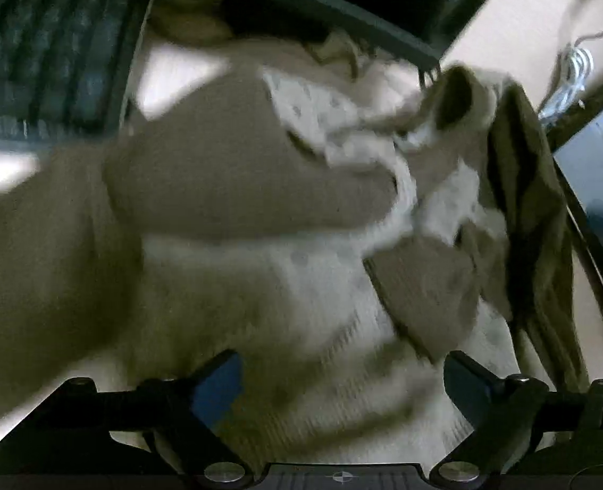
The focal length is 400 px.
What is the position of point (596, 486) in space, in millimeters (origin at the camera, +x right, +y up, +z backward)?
(47, -39, -43)

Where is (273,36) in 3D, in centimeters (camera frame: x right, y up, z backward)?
(-3.2, 20.7, -36.1)

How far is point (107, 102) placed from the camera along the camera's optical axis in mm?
182

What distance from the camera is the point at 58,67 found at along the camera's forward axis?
16.7 cm

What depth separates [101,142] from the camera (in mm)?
185

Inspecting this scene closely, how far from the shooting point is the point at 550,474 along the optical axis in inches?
1.97

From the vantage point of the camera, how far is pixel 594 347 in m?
0.356

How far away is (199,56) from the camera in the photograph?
11.51 inches

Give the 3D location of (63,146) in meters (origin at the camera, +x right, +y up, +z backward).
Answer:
(-0.121, 0.050, -0.173)

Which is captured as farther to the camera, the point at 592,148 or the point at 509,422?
the point at 592,148

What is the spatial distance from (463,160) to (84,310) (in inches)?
10.64

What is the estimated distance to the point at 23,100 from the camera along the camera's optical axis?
157 millimetres

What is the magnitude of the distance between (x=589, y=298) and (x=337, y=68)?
16.45 inches

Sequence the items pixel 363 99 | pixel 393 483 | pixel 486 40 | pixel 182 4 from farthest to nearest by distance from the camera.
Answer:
pixel 486 40, pixel 363 99, pixel 182 4, pixel 393 483

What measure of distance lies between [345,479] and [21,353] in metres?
0.146

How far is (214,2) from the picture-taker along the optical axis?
1.072 ft

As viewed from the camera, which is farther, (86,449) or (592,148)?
(592,148)

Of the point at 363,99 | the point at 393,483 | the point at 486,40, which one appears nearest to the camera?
the point at 393,483

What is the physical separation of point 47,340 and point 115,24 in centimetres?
17.2

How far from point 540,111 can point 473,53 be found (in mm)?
178

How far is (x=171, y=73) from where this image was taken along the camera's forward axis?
26.7 centimetres

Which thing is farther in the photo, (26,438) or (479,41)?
(479,41)

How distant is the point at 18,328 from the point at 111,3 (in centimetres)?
18.4
